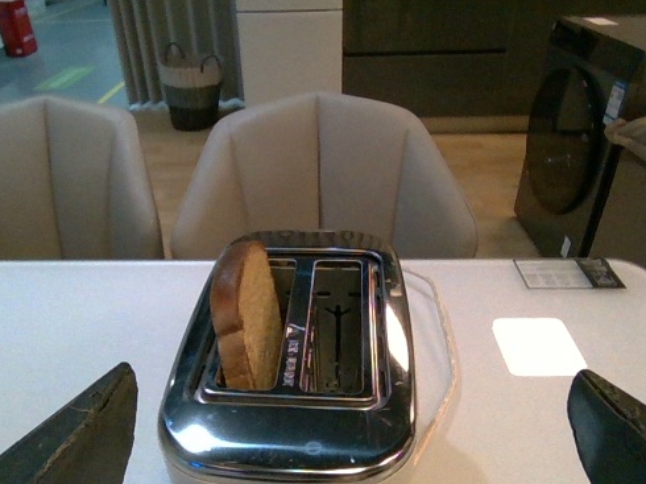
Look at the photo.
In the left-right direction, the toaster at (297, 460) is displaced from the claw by 1.4 cm to the left.
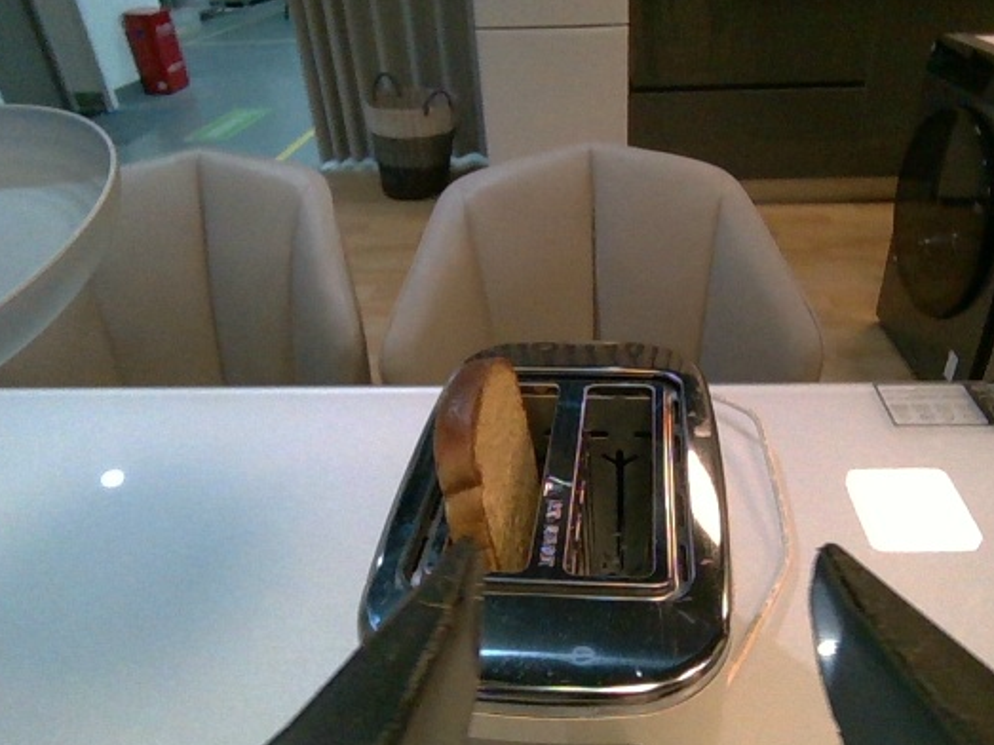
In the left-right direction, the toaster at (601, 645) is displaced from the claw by 0.1 cm to the left.
